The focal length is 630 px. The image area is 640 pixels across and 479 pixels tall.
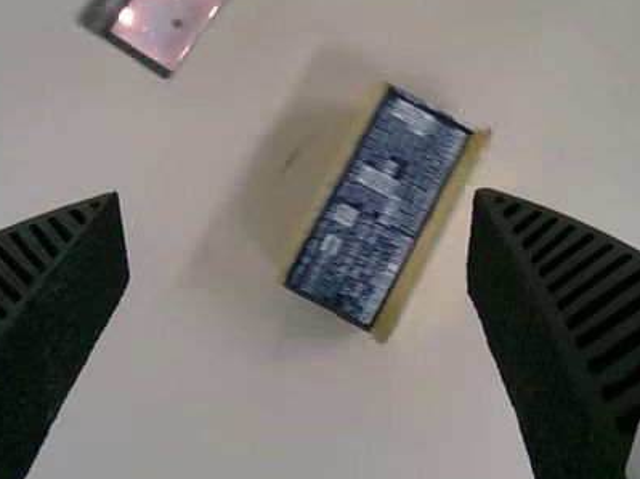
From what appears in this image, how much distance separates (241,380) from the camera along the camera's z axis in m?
0.29

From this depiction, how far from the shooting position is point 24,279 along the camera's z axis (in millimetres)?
105

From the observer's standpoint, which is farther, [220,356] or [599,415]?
[220,356]

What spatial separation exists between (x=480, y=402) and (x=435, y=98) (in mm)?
145

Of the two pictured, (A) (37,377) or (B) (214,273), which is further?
(B) (214,273)

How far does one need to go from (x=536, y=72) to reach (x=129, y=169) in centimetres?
19.9

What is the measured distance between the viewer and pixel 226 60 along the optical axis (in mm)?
288

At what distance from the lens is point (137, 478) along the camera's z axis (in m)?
0.29

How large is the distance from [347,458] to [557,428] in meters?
0.21

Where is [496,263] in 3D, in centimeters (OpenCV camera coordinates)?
(3.3, 0.4, 11.8)

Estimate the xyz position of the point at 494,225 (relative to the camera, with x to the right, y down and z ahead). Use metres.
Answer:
(0.033, -0.003, 0.117)

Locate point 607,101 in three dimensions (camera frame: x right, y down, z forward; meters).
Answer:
(0.141, -0.068, 0.299)

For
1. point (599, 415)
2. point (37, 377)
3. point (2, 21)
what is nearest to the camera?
point (599, 415)

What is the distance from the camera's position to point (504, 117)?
296 mm

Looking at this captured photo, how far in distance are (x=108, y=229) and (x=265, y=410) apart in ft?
0.59

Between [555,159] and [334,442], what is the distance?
0.557ft

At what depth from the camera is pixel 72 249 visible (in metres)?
0.11

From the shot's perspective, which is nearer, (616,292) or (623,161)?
(616,292)

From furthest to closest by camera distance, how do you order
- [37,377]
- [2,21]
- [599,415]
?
1. [2,21]
2. [37,377]
3. [599,415]

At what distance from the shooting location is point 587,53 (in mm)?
298

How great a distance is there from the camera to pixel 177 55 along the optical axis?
11.31 inches

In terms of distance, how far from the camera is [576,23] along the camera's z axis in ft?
0.98

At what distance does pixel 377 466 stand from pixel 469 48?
201mm
